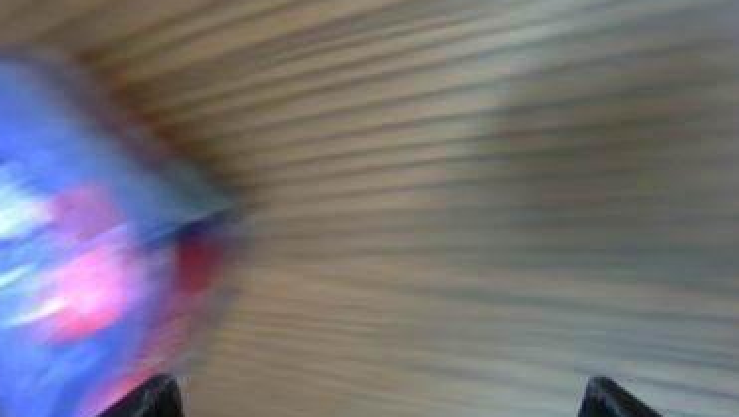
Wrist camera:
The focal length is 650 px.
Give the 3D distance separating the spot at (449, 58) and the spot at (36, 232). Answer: I'd say 14.9 cm.
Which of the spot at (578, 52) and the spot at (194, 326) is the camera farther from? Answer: It would be the spot at (194, 326).
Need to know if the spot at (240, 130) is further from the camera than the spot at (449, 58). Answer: Yes
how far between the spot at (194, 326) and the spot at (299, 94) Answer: roughly 11.2 cm
